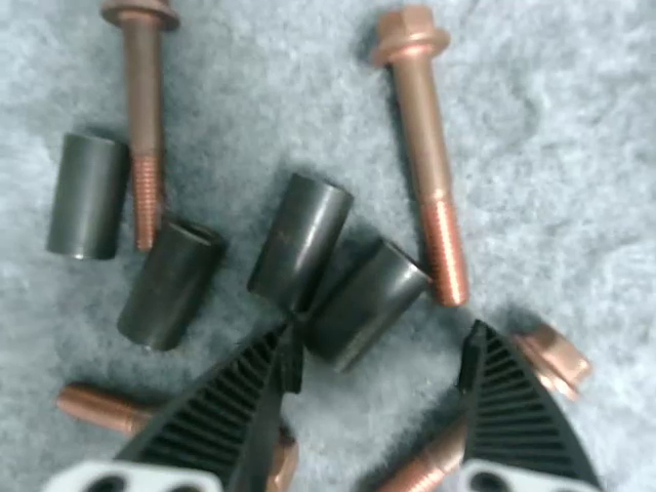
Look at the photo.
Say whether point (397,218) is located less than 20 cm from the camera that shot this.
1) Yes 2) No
1
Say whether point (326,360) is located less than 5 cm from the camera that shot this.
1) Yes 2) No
2
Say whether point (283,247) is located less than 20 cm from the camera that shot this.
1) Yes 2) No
1
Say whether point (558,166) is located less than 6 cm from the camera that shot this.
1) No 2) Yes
1
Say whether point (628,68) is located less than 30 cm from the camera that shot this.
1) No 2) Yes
2
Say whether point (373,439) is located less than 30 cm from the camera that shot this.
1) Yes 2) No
1
